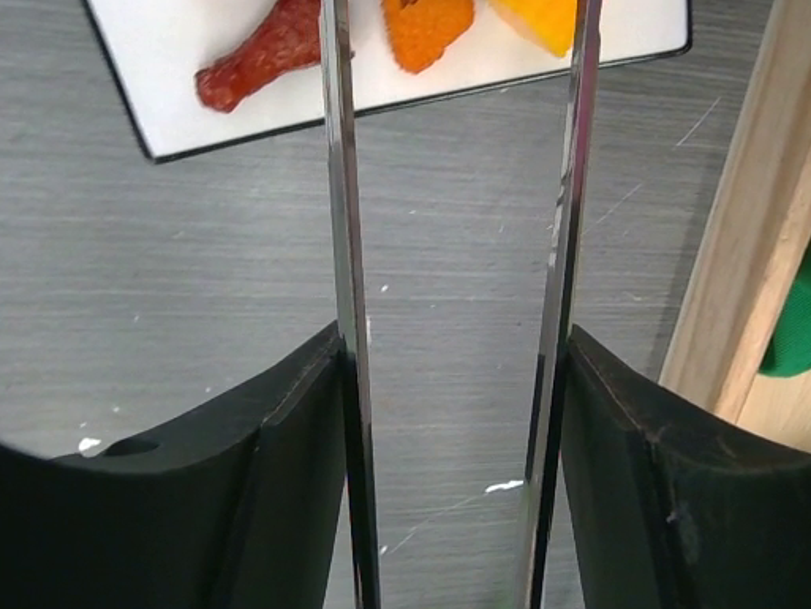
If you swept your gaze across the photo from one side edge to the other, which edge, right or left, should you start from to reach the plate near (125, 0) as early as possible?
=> Left.
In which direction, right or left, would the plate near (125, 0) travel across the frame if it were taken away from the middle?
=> Left.
